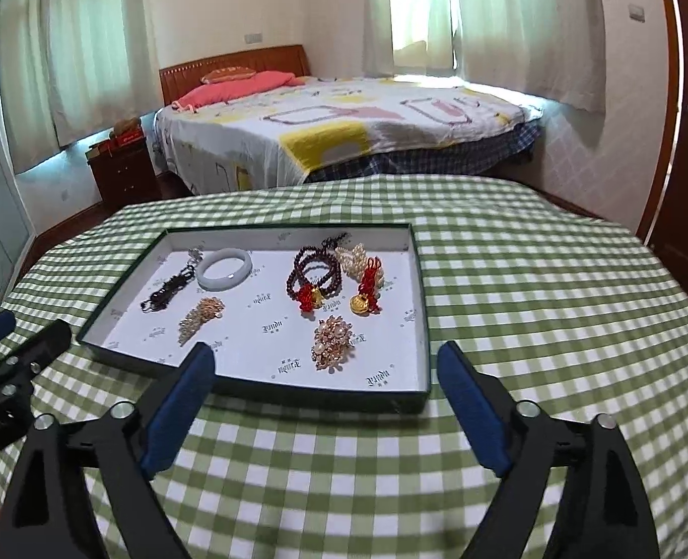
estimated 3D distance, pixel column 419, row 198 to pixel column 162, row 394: 498 millimeters
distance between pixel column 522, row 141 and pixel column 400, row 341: 1383 millimeters
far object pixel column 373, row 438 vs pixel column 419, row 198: pixel column 419, row 198
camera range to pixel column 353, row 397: 193 millimeters
